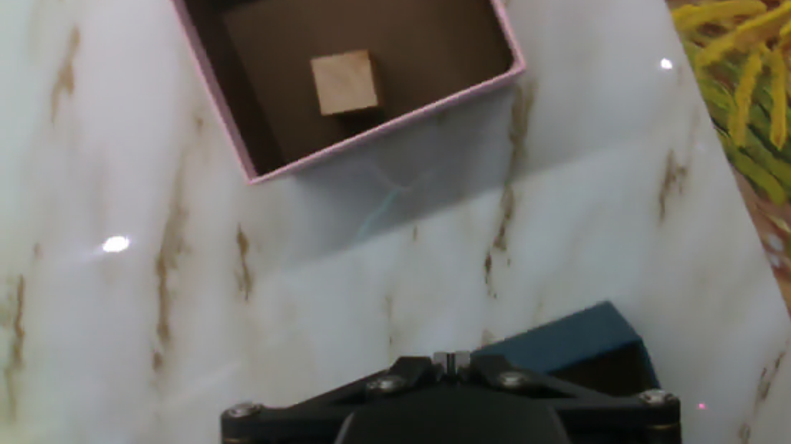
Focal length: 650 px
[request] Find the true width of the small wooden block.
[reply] 1.3 inches.
